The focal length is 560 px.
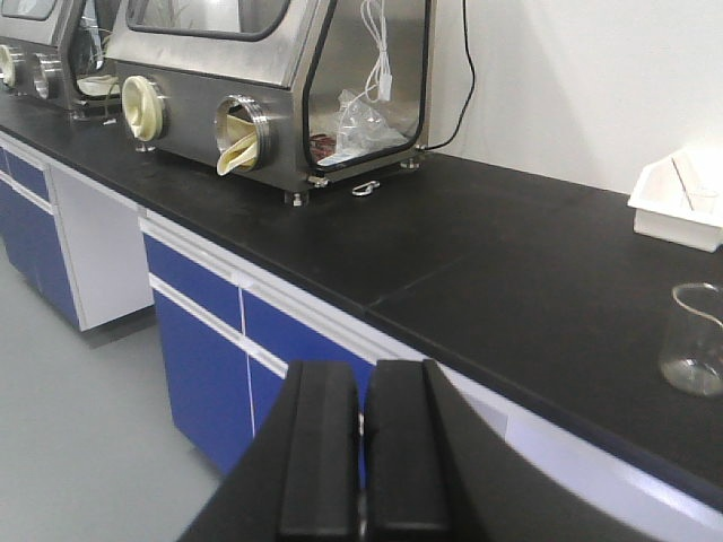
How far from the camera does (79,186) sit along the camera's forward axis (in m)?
1.75

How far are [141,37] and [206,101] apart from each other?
0.27 meters

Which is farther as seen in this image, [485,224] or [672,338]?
[485,224]

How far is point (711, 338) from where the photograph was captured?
57.6 cm

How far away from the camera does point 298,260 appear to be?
88.4 cm

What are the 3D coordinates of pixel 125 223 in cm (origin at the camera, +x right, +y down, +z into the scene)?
(-79.4, -10.3, 189.4)

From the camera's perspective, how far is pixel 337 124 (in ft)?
3.84

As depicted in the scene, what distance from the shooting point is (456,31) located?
4.452 feet

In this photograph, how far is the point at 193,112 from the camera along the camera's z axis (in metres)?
1.22

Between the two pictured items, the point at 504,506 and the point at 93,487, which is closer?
the point at 504,506

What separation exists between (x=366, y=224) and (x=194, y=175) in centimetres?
50.2

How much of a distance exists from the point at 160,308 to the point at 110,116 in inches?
34.54

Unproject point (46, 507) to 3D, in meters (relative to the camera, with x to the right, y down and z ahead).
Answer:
(-0.760, 0.616, 1.356)

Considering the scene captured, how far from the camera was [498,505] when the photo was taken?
72mm

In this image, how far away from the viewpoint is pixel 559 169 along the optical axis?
50.58 inches

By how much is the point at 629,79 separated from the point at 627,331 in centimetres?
65.0

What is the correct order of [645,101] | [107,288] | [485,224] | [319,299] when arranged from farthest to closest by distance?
[107,288] > [645,101] > [485,224] > [319,299]

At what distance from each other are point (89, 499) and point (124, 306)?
76.2 cm

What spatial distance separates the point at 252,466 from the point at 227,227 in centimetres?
95.6

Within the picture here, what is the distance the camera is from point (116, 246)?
1.90 metres

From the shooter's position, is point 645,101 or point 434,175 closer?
point 645,101

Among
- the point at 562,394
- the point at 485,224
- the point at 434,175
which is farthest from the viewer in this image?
the point at 434,175

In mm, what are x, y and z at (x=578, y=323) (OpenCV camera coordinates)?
(279, 90, 716)
